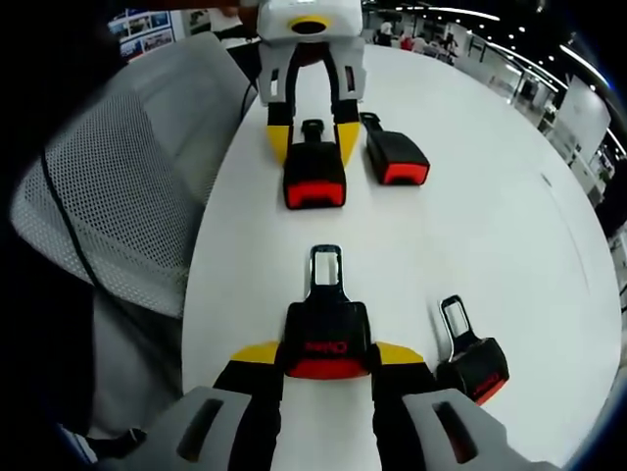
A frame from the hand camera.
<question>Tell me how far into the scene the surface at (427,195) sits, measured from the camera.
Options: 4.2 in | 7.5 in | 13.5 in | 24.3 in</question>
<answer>7.5 in</answer>
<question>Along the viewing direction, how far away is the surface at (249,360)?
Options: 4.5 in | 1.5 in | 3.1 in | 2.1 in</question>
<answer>3.1 in</answer>
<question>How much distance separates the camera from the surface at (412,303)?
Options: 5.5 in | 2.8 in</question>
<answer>5.5 in</answer>
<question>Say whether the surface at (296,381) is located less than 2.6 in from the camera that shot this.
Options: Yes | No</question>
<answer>No</answer>
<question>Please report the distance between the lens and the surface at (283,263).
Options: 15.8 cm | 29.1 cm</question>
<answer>15.8 cm</answer>
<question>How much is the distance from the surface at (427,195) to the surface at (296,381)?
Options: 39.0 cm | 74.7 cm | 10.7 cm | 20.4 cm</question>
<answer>20.4 cm</answer>
